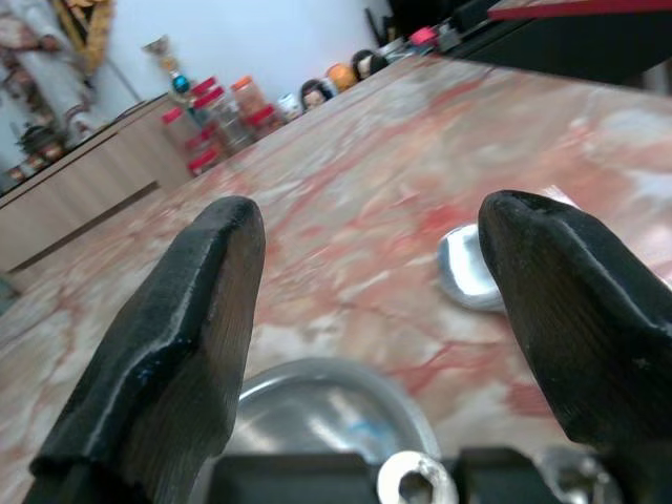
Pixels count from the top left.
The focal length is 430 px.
> If I'm looking through this camera, how far away is point (549, 114)?
34.1 cm
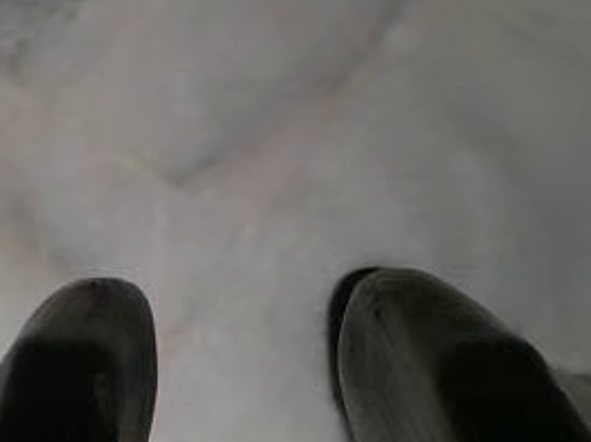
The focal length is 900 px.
> If I'm looking through this camera, how far away is point (138, 108)?
67.4 cm
